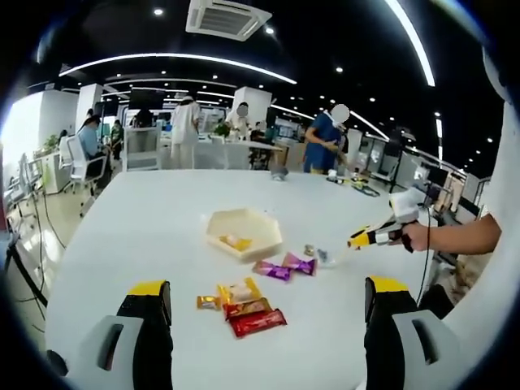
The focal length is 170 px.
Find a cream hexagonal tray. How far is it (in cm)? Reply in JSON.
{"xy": [244, 223], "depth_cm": 52.4}
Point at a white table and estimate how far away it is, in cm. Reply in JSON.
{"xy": [146, 236], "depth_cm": 37.6}
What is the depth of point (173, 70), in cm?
348.9
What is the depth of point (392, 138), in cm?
166.0
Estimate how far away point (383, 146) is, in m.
4.754
